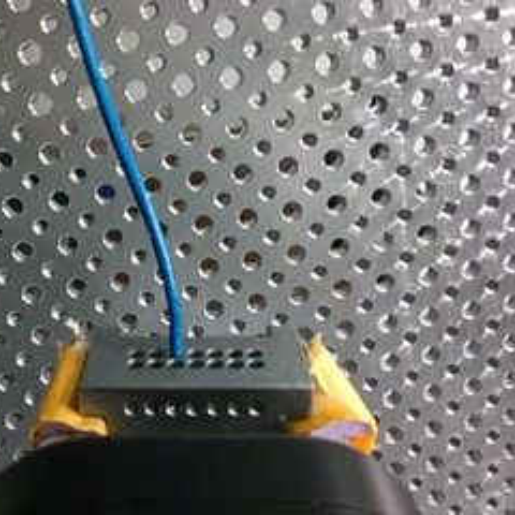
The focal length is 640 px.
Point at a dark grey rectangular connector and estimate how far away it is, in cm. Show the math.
Position in the image: (234, 389)
Edges: (82, 380), (312, 386)
Size in the image = sqrt((312 - 82)**2 + (386 - 380)**2) = 230 px
Real size ~ 4.3 cm
Depth = focal length * real size / size in the image = 640 * 4.3 / 230 = 12.0 cm
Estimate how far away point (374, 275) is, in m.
0.299
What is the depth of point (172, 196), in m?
0.283
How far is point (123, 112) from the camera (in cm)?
27.1
